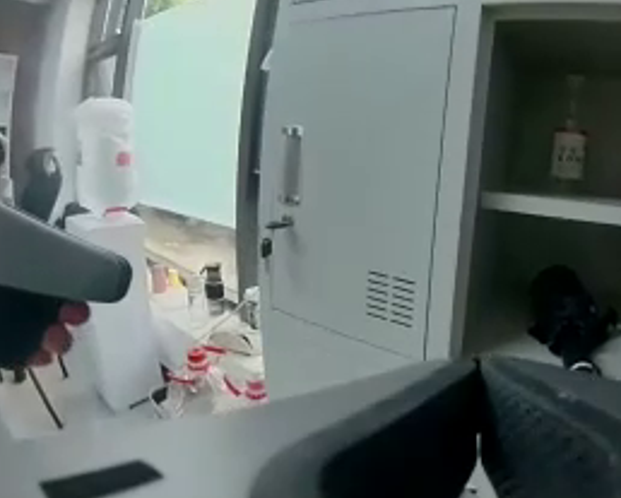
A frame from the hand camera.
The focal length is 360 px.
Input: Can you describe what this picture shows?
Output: A gripper is in front of a grey metal cabinet with one closed door and open shelves, with a water dispenser and some bottles near a window on the left.
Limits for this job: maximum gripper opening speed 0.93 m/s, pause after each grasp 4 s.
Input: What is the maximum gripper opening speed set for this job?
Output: The maximum gripper opening speed is 0.93 m/s.
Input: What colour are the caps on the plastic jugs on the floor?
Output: Red
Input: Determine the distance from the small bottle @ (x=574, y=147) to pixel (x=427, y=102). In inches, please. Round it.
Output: 11 in
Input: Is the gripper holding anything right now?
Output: No, the gripper doesn't appear to be holding anything.
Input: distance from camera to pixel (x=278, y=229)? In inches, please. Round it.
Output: 22 in
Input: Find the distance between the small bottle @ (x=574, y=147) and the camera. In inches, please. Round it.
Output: 17 in
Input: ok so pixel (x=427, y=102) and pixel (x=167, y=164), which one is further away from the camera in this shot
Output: pixel (x=167, y=164)
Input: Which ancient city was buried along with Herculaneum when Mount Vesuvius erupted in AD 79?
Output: Pompeii was buried in that eruption.
